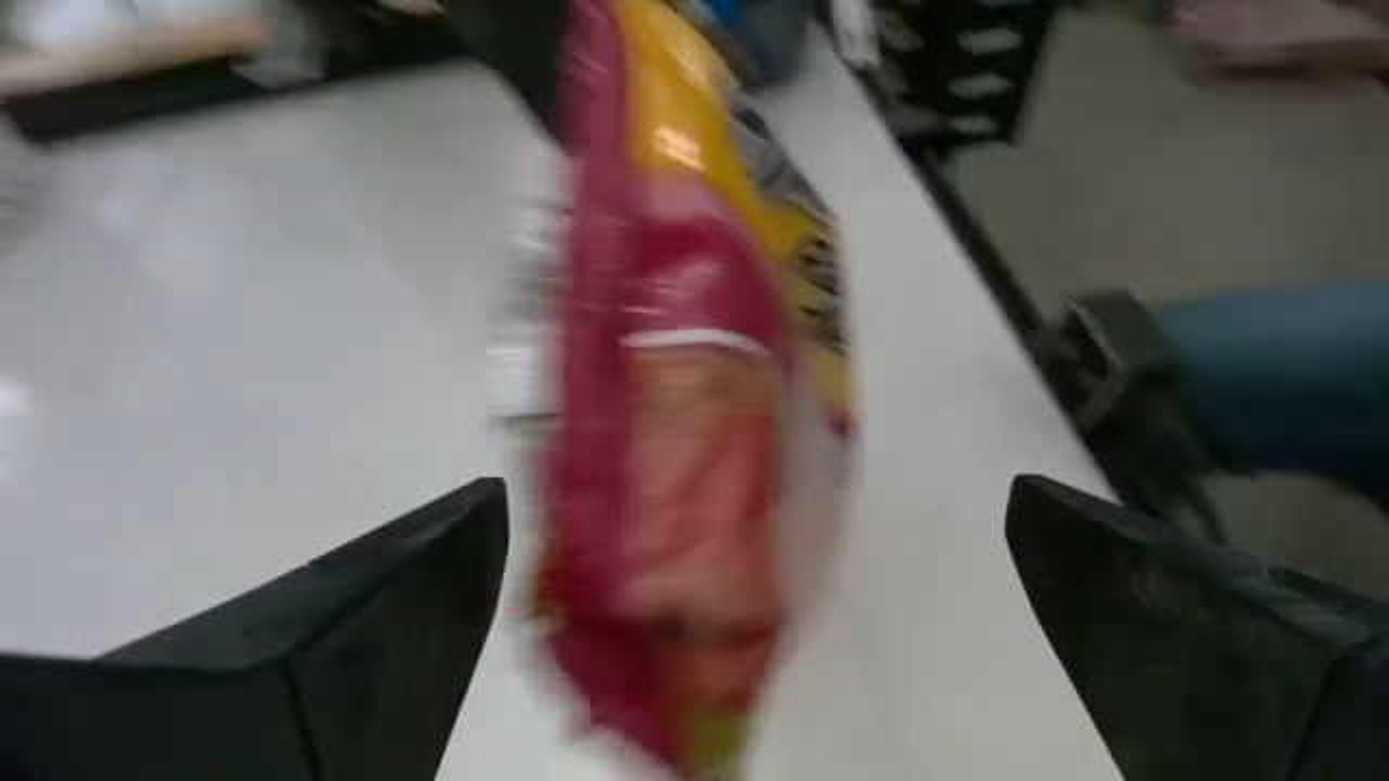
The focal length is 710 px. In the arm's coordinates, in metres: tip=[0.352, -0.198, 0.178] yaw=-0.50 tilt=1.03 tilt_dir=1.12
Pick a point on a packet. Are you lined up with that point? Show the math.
Packet: at (684, 454)
Where the gripper would land, going straight down: (764, 519)
Error right in the picture ≈ -0.010 m
Error up in the picture ≈ -0.008 m, ignoring height (the point only appears above the landing spot because of the viewpoint)
Picture right, in the arm's axes = (cos(yaw), sin(yaw)) = (cos(-0.50), sin(-0.50)) = (0.878, -0.479)
Picture up, in the arm's axes = (-sin(yaw), cos(yaw)) = (0.479, 0.878)
Move = error right × picture right + error up × picture up = -0.010 × (0.878, -0.479) + (-0.008) × (0.479, 0.878) = (-0.013, -0.002) m
New position = tip + move = (0.352, -0.198) + (-0.013, -0.002) = (0.339, -0.200) m
Distance to move = √((-0.013)² + (-0.002)²) = 0.013 m
Lined up (within 0.02 m)? 0.013 < 0.02, so yes
